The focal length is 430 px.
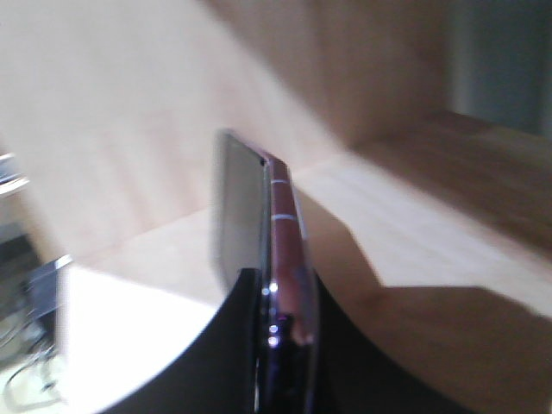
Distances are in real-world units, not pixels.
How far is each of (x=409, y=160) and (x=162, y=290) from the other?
199 millimetres

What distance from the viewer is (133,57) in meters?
0.235

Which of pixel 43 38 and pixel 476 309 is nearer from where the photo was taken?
pixel 476 309

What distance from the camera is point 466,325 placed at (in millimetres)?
182

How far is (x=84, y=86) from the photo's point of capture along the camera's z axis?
23.0 cm

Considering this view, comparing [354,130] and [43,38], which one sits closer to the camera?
[43,38]

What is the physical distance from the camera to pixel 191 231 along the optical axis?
285 mm

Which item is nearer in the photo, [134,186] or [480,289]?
[480,289]

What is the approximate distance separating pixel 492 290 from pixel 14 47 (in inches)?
10.11

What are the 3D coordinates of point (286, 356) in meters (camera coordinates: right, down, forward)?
(0.002, 0.031, 0.081)

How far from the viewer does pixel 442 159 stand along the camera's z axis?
1.006 feet

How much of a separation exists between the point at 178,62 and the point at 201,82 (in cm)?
1.7

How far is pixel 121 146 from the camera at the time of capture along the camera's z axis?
0.251m

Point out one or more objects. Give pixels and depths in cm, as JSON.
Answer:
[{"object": "phone", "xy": [280, 216], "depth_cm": 11.9}]

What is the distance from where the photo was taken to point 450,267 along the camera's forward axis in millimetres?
214

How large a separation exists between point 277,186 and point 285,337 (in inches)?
2.76

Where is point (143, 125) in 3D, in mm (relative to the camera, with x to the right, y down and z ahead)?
(-79, -41, 251)

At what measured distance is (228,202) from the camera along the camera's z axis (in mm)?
238
